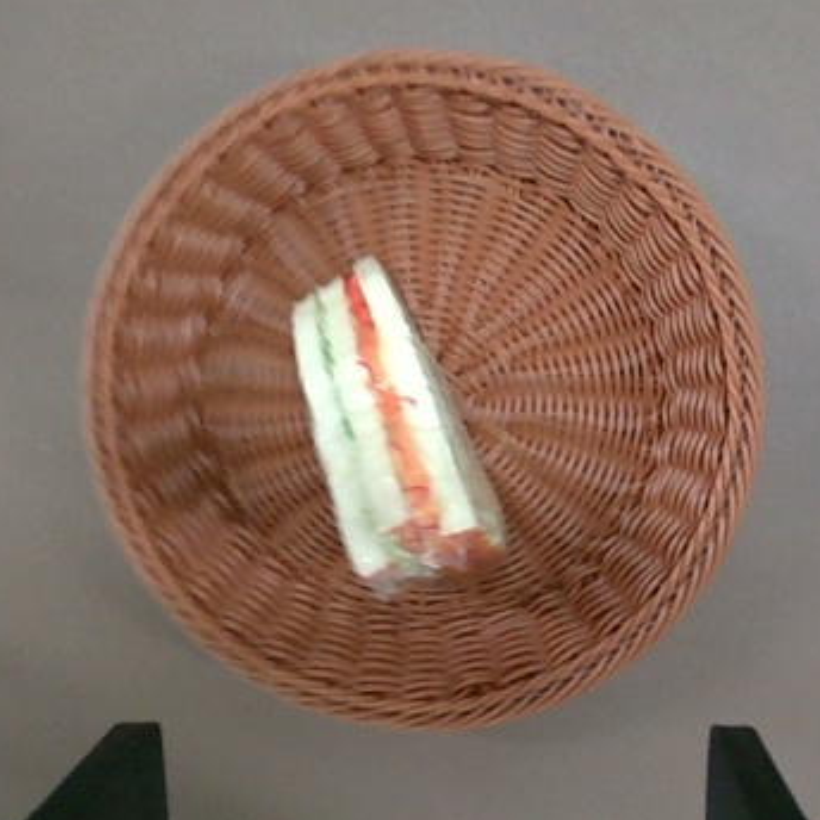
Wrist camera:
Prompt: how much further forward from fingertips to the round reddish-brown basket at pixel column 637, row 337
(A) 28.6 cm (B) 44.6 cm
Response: (A) 28.6 cm

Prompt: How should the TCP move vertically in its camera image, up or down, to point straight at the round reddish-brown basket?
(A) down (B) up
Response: (B) up

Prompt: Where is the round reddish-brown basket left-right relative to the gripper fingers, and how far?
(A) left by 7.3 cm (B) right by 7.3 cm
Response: (B) right by 7.3 cm

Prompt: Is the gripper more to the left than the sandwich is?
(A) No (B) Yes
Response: (A) No

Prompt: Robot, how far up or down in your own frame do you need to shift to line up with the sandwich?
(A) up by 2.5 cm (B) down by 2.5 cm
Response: (A) up by 2.5 cm

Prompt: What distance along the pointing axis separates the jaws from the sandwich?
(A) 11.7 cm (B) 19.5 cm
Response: (B) 19.5 cm

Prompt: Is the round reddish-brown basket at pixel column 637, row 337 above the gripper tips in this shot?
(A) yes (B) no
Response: (A) yes

